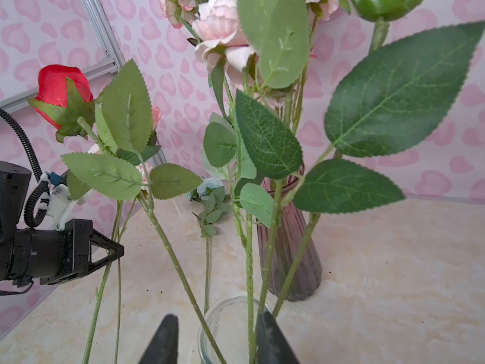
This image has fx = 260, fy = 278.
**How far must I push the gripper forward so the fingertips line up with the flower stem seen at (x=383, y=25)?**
98 millimeters

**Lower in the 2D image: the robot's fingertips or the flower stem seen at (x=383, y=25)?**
The robot's fingertips

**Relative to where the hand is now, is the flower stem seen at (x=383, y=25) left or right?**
Right

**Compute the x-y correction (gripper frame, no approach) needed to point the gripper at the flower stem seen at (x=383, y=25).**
92 millimeters right, 93 millimeters up

